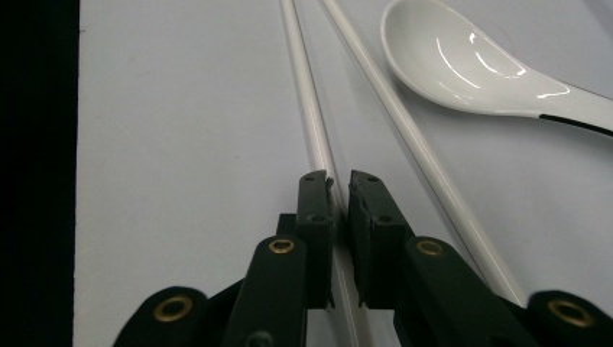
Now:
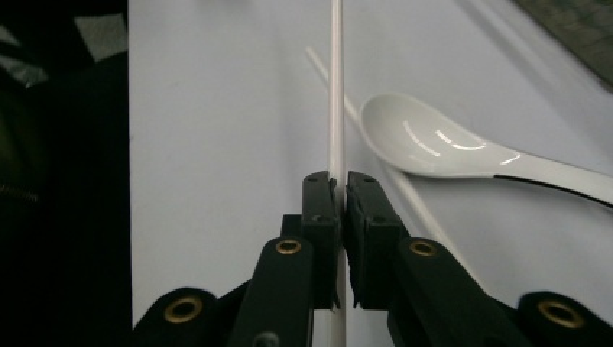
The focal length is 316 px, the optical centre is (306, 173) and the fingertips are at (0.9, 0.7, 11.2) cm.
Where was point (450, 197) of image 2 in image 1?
[482, 134]
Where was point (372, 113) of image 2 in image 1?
[397, 25]
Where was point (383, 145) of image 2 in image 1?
[409, 67]
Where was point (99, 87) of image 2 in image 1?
out of view
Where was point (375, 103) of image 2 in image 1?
[401, 11]
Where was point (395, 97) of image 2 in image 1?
[427, 5]
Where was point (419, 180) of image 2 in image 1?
[449, 112]
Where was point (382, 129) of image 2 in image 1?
[408, 47]
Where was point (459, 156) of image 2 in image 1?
[496, 86]
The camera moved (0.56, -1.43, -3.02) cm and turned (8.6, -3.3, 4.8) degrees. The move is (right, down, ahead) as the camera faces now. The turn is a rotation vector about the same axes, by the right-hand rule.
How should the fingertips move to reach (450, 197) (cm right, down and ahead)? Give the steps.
Match in image 1: (482, 134)
Lens distortion: small
With the camera's turn undone = (482, 134) rotated by (-8.6, 3.3, -4.8) degrees = (503, 165)
Shift in x = 503 − 450 = 53 px
Pixels from centre = 503 − 306 = 197 px
Depth = (focal length × move right − pixels from centre × move ahead) ÷ shift = (316 × 0.56 − 197 × (-3.02)) ÷ 53 = (176.96 − (-594.94)) ÷ 53 = 771.9 ÷ 53 = 14.6 cm
Right of the camera = (x − centre x) × depth ÷ focal length = (450 − 306) × 14.6 ÷ 316 = 6.7 cm
Down from the camera = (y − centre y) × depth ÷ focal length = (197 − 173) × 14.6 ÷ 316 = 1.1 cm
From the fingertips = (right, down, depth) − fingertips = (6.7, 1.1, 14.6) − (0.9, 0.7, 11.2) = (5.8, 0.4, 3.4) cm
Would closing now pinch that exact spot? no
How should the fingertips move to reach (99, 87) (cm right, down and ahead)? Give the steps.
Match in image 1: out of view, so can't triangulate
Estimated depth ≈ 26.6 cm
Right of the camera ≈ -17.6 cm
Down from the camera ≈ -7.3 cm
From the fingertips = (right, down, depth) − fingertips = (-17.6, -7.3, 26.6) − (0.9, 0.7, 11.2) = (-18.5, -8.0, 15.4) cm
Would closing now pinch that exact spot? no
